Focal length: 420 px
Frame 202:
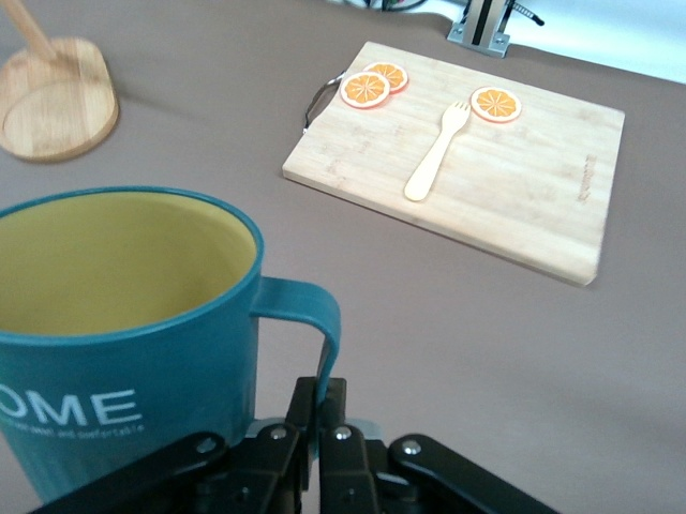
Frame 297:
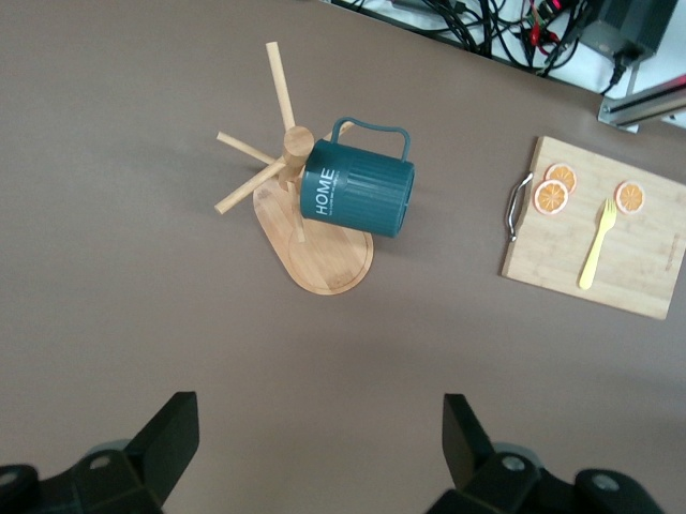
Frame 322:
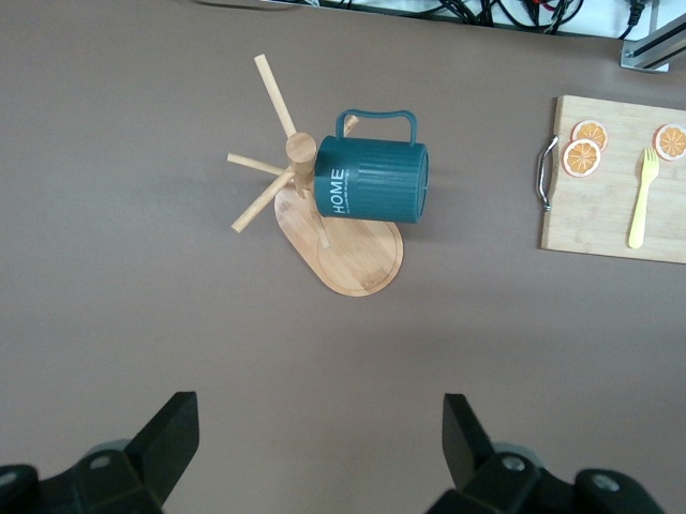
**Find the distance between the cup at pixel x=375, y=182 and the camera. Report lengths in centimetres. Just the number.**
37.5

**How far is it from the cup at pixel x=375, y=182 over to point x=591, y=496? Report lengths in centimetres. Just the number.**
31.1

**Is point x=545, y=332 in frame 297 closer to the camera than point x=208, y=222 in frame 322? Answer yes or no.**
no

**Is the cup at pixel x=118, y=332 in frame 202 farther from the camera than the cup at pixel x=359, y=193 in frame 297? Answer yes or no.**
no

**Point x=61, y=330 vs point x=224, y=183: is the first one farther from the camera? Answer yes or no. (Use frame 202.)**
no

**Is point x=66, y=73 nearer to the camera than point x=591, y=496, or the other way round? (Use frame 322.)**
point x=591, y=496

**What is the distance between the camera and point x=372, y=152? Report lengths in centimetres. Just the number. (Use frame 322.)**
38.0

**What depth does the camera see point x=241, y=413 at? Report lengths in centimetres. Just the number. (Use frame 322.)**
62.7

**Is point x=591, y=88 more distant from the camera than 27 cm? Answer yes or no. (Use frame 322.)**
yes

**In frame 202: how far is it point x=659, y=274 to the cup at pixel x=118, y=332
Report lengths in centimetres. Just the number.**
47.1

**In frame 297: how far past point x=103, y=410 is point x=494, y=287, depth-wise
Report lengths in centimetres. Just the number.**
9.5

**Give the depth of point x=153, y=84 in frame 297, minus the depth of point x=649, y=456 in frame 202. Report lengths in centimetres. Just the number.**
24.9

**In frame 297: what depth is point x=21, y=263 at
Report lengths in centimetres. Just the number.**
56.2

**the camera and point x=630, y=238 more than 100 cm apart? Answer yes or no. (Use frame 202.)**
no

